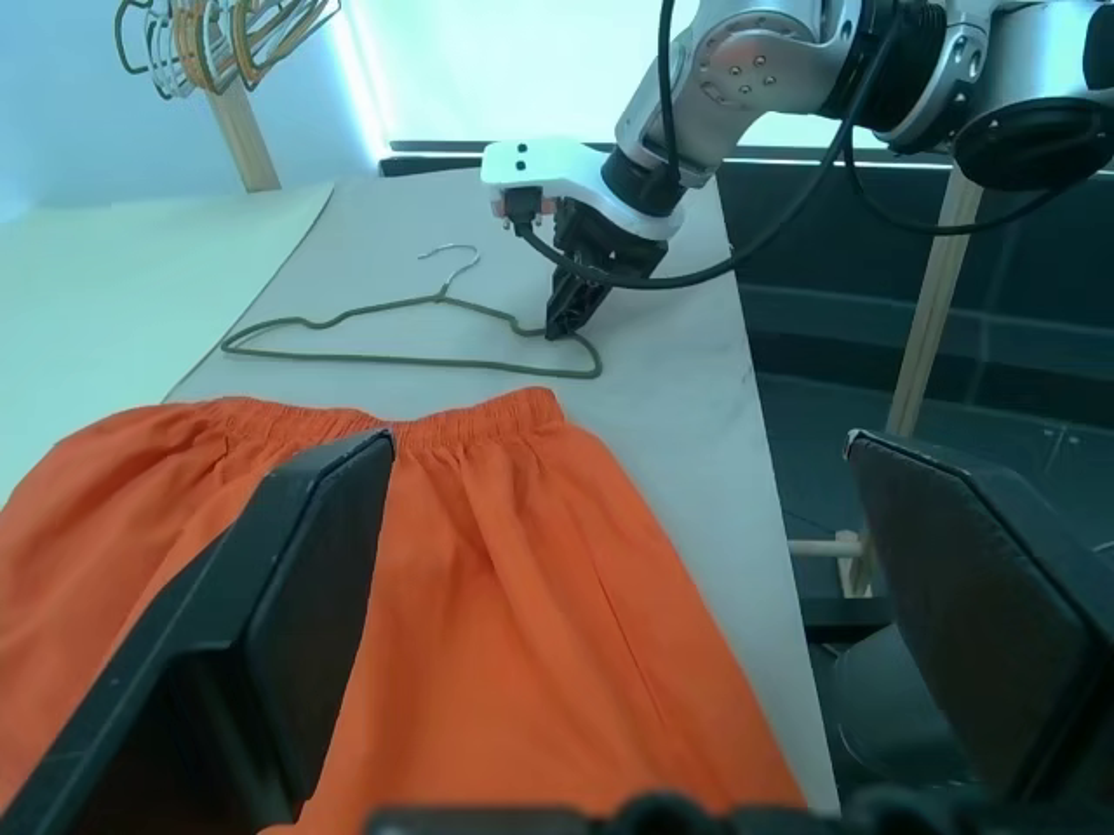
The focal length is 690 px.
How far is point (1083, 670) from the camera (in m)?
0.062
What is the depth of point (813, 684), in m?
0.280
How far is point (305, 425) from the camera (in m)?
0.400
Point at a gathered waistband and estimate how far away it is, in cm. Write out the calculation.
Position in the image: (509, 416)
Edge pixels: (226, 427), (563, 416)
Span in the image = sqrt((563 - 226)^2 + (427 - 416)^2) = 337 px
Real span: about 19.6 cm
Distance from the camera = focal length * real span / span in the image = 690 * 19.6 / 337 = 40.1 cm
